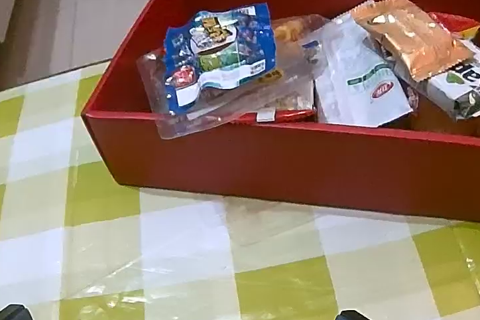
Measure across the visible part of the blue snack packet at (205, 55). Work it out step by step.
True size ~ 6.9 cm
Edges: (165, 74), (271, 25)
Apparent size = sqrt((271 - 165)**2 + (74 - 25)**2) = 117 px
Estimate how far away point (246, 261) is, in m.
0.292
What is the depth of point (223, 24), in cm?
28.5
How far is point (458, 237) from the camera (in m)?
0.267
